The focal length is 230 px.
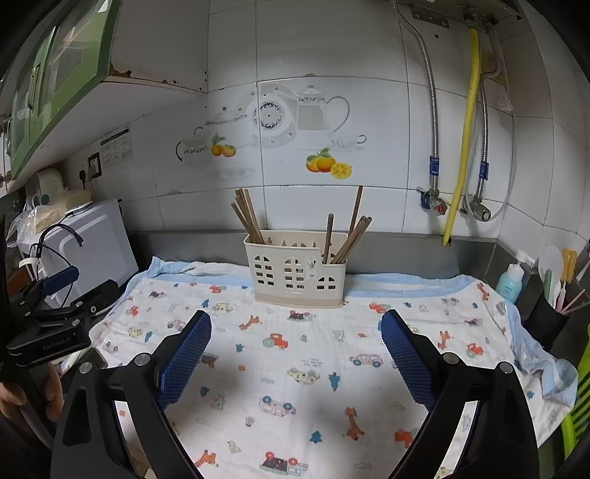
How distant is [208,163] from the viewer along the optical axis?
498mm

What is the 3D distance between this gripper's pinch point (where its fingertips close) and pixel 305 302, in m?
0.341

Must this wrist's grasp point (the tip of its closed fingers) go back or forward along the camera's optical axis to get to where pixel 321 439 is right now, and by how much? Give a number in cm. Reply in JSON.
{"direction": "forward", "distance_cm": 9.1}

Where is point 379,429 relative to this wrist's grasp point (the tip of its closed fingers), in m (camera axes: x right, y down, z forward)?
(0.115, 0.206, 0.092)

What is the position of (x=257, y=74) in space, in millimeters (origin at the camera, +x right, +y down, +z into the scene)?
(-81, -390, 385)

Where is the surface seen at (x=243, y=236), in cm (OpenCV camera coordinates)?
(-12.5, -3.5, 54.3)

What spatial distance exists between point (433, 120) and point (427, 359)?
517mm

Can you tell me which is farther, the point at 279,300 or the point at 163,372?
the point at 279,300

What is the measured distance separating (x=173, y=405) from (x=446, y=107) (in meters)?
0.776

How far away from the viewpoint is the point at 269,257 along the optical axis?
1.392 feet

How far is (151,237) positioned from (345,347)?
0.610 meters

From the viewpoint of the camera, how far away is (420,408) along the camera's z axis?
0.765 feet

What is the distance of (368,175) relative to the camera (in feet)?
1.519

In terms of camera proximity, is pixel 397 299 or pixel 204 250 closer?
pixel 397 299

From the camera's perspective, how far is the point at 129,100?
28.1 cm

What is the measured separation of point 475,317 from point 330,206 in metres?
0.429

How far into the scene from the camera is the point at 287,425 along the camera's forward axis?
0.796ft

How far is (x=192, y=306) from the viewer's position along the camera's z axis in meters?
0.471

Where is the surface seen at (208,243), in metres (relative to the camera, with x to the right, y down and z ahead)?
(-0.226, -0.018, 0.570)

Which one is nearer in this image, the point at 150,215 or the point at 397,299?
the point at 397,299

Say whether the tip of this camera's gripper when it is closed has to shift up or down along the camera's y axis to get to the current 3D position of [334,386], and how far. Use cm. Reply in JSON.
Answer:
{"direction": "down", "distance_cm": 16.9}

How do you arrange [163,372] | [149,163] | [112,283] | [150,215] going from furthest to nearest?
[150,215] > [149,163] > [112,283] > [163,372]

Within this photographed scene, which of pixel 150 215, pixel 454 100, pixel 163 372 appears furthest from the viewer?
pixel 150 215

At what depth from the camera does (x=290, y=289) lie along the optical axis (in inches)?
17.83

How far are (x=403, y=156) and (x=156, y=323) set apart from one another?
65.6cm

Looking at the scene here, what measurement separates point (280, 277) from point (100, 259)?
494 millimetres

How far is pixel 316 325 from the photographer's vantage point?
41.6cm
